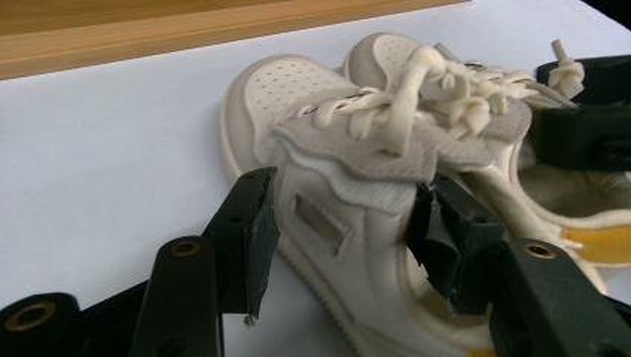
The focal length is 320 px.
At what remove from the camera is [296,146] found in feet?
0.31

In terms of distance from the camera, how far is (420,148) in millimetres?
93

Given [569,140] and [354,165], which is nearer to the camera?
[354,165]

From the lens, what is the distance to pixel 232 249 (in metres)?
0.07

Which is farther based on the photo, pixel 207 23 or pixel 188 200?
pixel 207 23

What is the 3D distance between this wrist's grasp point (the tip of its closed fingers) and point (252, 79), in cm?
6.3

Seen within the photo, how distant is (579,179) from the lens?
4.84 inches

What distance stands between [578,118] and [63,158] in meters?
0.21

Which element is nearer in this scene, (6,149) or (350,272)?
(350,272)

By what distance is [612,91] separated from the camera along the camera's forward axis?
148 mm

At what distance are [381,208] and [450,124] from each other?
0.135 feet

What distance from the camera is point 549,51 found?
0.953 ft

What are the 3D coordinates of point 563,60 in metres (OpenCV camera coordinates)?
(0.116, -0.055, 0.150)

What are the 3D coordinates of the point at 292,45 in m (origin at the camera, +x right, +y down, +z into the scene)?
(-0.016, -0.090, 0.218)

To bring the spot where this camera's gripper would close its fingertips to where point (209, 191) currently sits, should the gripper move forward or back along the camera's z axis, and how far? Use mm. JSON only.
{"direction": "forward", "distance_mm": 36}

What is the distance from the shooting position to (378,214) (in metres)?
0.09

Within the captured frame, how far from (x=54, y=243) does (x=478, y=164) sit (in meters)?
0.15

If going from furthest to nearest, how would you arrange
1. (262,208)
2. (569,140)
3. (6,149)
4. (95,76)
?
(95,76) > (6,149) > (569,140) > (262,208)

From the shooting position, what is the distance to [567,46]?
302 mm

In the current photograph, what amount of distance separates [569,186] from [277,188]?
0.11 m

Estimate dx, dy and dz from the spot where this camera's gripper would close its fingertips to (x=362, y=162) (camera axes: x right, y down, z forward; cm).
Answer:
(0.3, -0.6, -2.1)

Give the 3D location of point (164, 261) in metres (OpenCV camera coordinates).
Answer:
(-0.030, 0.016, 0.064)

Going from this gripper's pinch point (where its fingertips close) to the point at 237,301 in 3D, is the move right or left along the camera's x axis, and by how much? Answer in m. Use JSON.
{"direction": "left", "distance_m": 0.028}

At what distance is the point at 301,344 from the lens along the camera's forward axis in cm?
12.2

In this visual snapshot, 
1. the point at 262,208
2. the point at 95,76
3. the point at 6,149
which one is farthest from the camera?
the point at 95,76

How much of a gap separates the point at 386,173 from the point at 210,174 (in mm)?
94

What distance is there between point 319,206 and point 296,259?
3.3cm
